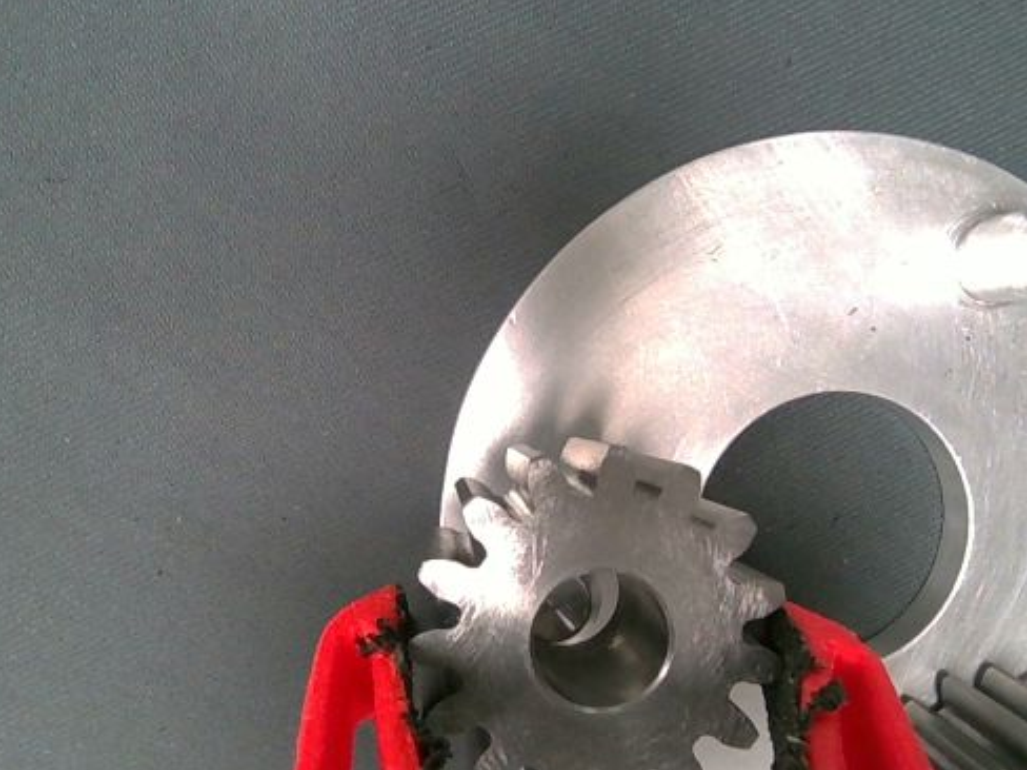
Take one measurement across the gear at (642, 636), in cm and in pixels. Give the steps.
Real size ≈ 3.3 cm
Opposite edges: (452, 625), (755, 644)
Size in pixels = √((755 − 452)² + (644 − 625)²) = 304 px
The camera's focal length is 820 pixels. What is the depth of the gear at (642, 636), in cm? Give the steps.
Depth = focal length × real size / size in pixels = 820 × 3.3 / 304 = 8.9 cm
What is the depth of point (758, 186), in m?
0.131
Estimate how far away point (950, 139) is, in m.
0.141
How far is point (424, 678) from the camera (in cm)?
8.8
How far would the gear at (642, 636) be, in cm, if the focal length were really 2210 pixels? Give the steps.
Depth = focal length × real size / size in pixels = 2210 × 3.3 / 304 = 24.0 cm
